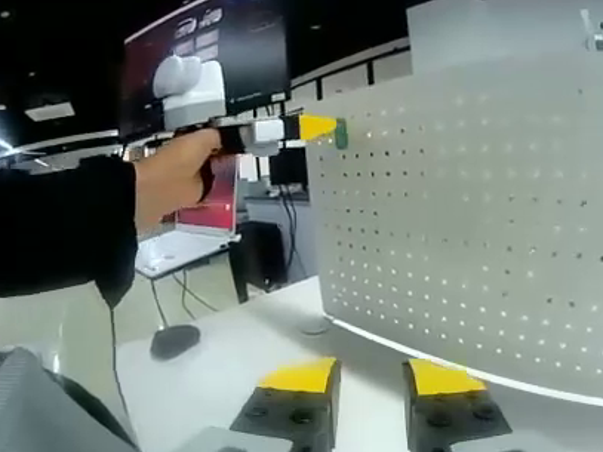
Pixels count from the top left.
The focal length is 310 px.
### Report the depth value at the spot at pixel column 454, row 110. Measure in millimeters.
approximately 284mm

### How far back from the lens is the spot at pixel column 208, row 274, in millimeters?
approximately 3350mm

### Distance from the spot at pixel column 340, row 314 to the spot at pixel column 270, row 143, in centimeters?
approximately 32.1cm

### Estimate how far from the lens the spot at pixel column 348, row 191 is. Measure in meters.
approximately 0.438m

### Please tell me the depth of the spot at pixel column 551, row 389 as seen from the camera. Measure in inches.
approximately 9.3in

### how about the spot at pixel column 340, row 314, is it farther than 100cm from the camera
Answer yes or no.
no

